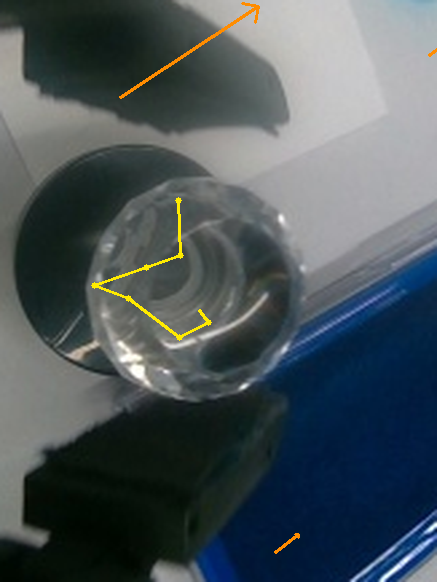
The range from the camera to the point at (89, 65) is 0.07 meters.
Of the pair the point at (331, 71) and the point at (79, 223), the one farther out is the point at (331, 71).
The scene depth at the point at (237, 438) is 0.09 meters.
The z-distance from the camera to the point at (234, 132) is 0.16 meters.
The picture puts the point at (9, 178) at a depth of 0.14 meters.
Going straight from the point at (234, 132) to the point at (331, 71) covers 0.04 meters.
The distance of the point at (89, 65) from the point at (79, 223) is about 0.04 meters.
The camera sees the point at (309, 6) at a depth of 0.16 meters.
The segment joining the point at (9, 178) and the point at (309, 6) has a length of 0.10 meters.
